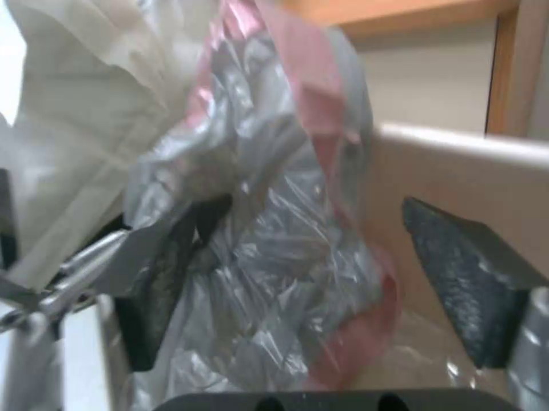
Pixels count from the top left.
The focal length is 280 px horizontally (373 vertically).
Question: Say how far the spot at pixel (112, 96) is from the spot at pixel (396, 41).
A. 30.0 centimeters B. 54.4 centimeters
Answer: A

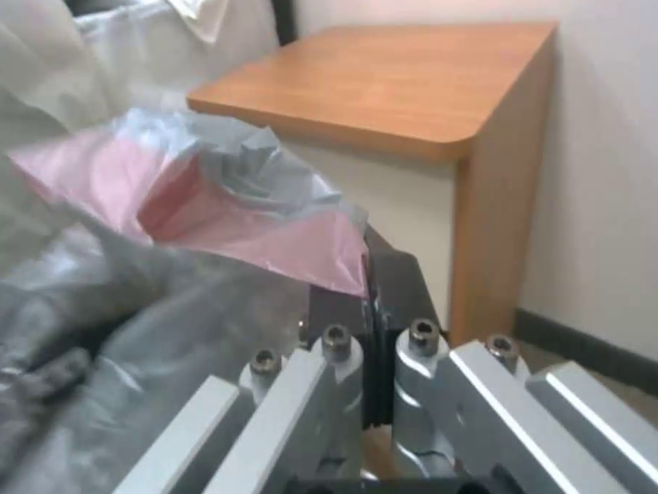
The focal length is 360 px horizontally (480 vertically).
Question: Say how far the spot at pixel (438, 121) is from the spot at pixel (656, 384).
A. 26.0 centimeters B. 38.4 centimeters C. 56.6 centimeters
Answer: C

